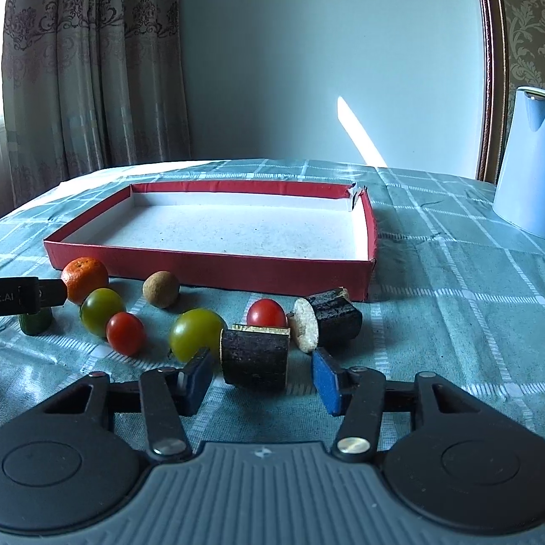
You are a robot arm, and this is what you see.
Q1. Could a parallel gripper set to 20 mm close around the dark upright chunk?
A1. no

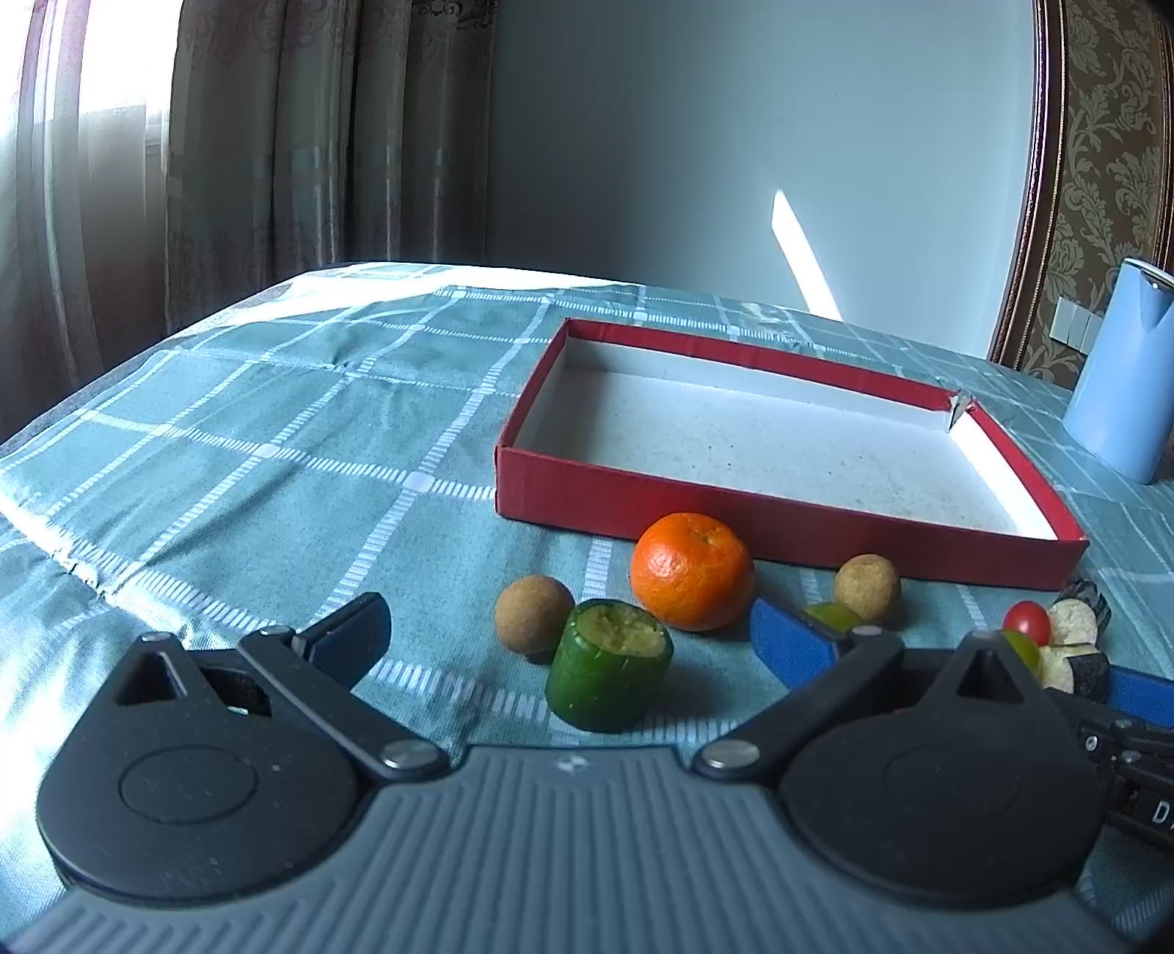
Q2. Could a parallel gripper set to 30 mm close around the orange?
A2. no

